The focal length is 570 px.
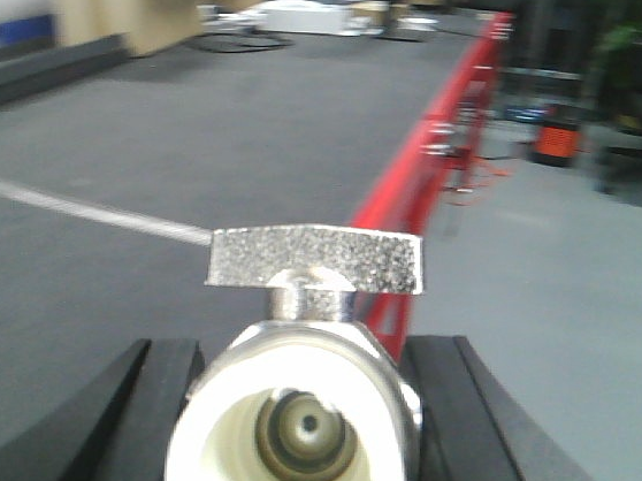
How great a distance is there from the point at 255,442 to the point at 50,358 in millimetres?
490

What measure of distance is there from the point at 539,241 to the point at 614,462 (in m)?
1.067

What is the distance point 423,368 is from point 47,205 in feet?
2.801

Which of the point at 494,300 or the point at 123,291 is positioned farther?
the point at 494,300

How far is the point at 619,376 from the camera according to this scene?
168.0 cm

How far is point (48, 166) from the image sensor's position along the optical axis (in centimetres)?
97.9

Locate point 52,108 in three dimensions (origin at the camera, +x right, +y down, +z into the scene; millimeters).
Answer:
(-623, -306, 1282)

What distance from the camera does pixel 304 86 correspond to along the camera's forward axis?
146.2 cm

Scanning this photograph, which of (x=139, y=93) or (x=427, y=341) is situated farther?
(x=139, y=93)

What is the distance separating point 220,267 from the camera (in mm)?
143

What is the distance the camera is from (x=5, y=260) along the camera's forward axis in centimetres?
69.4

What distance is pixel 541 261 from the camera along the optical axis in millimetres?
2202

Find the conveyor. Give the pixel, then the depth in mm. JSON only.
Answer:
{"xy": [226, 134], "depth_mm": 1138}

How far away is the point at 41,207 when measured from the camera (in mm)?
829

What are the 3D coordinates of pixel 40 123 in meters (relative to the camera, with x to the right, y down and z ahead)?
(-0.603, -0.252, 1.192)

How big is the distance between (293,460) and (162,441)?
1.01 inches

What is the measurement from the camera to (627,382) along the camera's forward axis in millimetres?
1663

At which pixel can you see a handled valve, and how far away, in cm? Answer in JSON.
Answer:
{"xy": [296, 307], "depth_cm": 12.4}

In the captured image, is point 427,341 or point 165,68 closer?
point 427,341
